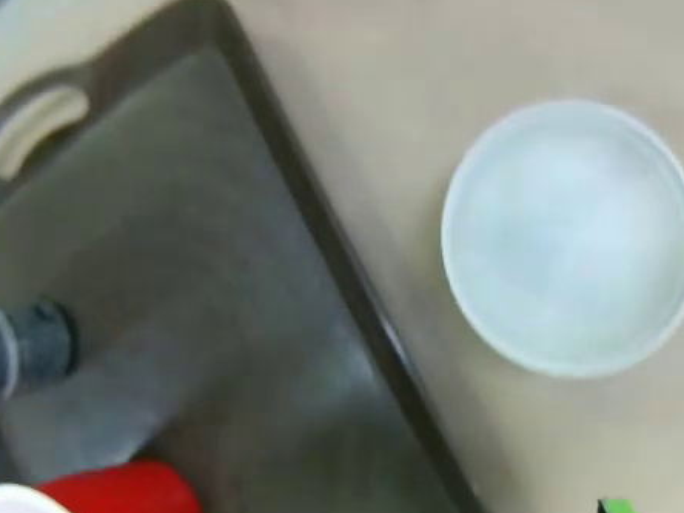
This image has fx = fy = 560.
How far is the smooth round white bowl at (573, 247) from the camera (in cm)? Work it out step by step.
Physical span ≈ 12.8 cm
Opposite edges: (572, 100), (572, 376)
Span in the image = 376 - 100 = 276 px
Distance = focal length * physical span / span in the image = 560 * 12.8 / 276 = 26.0 cm
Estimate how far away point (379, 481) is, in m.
0.271
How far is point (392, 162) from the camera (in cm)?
27.2
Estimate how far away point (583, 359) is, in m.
0.253
